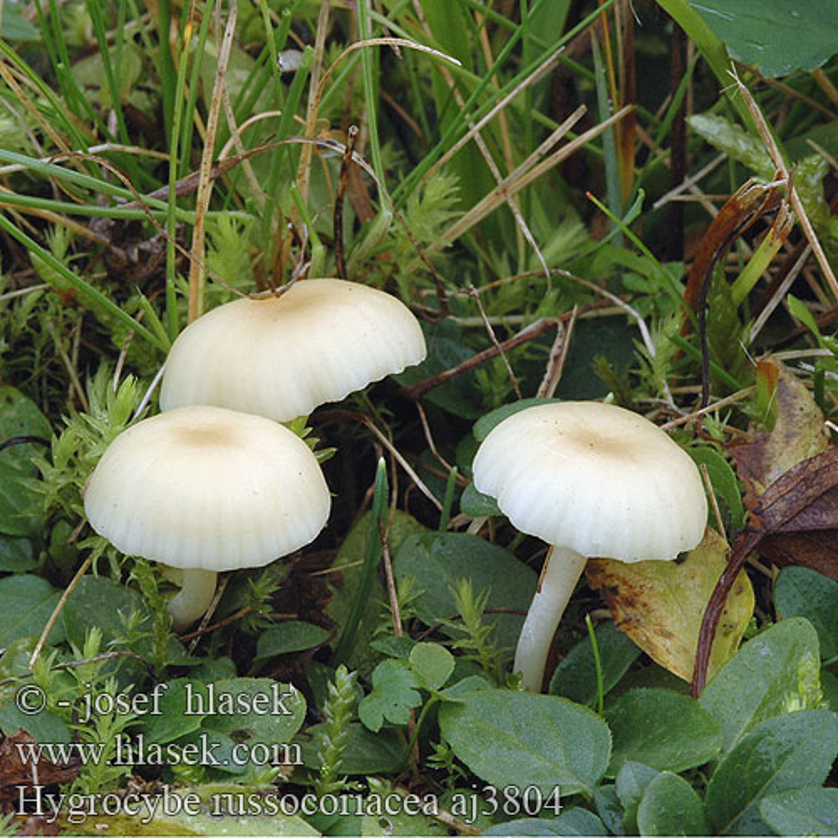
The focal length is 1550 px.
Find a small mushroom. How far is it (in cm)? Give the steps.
Pixel: (585, 500)
Opposite edges: (515, 667), (629, 413)
Apparent span = √((629 - 515)² + (667 - 413)²) = 278 px
True span ≈ 3.1 cm
Depth = focal length · true span / apparent span = 1550 · 3.1 / 278 = 17.3 cm
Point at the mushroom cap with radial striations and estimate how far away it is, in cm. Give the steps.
Pixel: (290, 351)
Opposite edges: (163, 377), (418, 324)
Apparent span = √((418 - 163)² + (377 - 324)²) = 260 px
True span ≈ 3.1 cm
Depth = focal length · true span / apparent span = 1550 · 3.1 / 260 = 18.5 cm
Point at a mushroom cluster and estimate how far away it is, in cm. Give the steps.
Pixel: (235, 431)
Opposite edges: (141, 555), (366, 287)
Apparent span = √((366 - 141)² + (555 - 287)²) = 350 px
True span ≈ 4.0 cm
Depth = focal length · true span / apparent span = 1550 · 4.0 / 350 = 17.7 cm
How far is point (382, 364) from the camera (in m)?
0.187
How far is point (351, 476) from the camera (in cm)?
21.6
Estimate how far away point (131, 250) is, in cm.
22.0
